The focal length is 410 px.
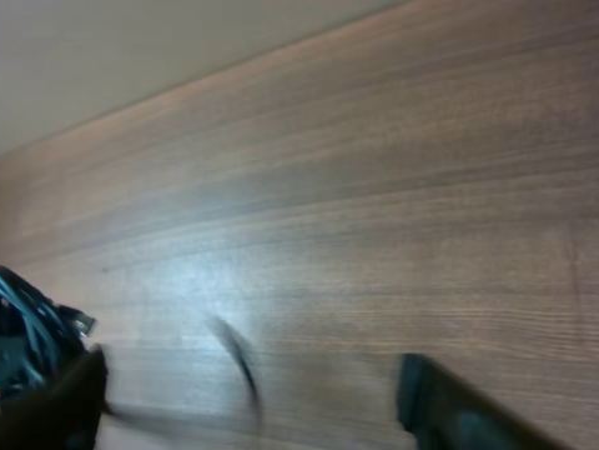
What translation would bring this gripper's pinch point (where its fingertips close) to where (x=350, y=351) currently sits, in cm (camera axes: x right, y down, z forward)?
(5.5, 8.0, 28.0)

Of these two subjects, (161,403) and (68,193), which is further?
(68,193)

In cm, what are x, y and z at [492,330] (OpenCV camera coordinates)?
(15.1, 8.3, 33.6)

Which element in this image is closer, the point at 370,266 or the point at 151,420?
the point at 370,266

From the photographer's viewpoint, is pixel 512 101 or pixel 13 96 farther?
pixel 13 96

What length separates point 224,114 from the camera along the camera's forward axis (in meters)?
0.543

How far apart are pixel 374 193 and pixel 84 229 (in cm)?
44.7

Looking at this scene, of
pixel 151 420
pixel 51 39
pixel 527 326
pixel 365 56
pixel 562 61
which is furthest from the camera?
pixel 51 39

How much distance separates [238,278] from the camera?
449 millimetres

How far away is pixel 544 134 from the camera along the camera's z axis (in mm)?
368

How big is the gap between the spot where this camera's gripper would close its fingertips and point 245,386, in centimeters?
33.8

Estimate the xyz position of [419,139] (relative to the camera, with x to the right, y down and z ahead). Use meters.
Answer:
(0.118, -0.085, 0.414)

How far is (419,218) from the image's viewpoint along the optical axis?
0.388m

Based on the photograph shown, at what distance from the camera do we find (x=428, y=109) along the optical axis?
0.420 m

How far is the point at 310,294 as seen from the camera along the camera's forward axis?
409mm

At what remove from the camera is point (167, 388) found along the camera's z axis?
441mm

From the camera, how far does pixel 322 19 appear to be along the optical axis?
50.1 centimetres

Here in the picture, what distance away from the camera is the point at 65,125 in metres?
0.700

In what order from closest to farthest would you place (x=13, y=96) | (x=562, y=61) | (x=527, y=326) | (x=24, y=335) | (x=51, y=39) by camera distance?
(x=24, y=335) → (x=527, y=326) → (x=562, y=61) → (x=51, y=39) → (x=13, y=96)

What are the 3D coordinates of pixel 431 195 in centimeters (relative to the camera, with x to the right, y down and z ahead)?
(12.1, -2.7, 39.1)

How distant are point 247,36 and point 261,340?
0.381 metres

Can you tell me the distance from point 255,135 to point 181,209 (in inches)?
5.34

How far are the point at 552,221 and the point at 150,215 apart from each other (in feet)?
1.485

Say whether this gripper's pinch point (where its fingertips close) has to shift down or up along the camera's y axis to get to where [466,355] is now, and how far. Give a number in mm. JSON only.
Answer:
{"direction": "down", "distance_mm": 70}

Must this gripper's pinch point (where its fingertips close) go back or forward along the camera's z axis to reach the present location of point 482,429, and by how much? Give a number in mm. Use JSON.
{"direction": "back", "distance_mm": 31}

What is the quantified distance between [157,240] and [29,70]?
34.2 centimetres

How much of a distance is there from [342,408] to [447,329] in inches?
4.46
